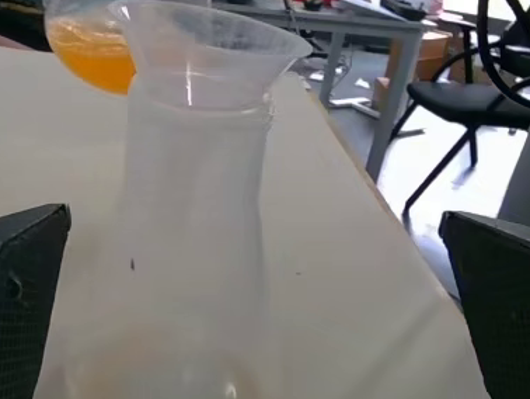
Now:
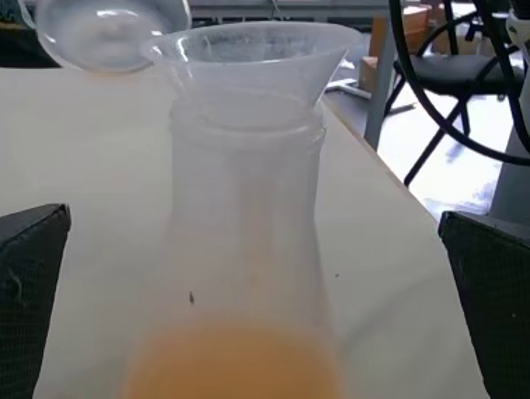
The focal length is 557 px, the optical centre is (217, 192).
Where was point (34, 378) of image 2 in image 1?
on the gripper
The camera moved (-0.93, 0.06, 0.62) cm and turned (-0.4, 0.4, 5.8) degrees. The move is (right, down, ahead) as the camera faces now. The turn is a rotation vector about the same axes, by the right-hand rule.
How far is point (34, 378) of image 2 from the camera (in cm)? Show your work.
In image 1: it moves with the camera, so can't triangulate
Depth ≈ 8.2 cm
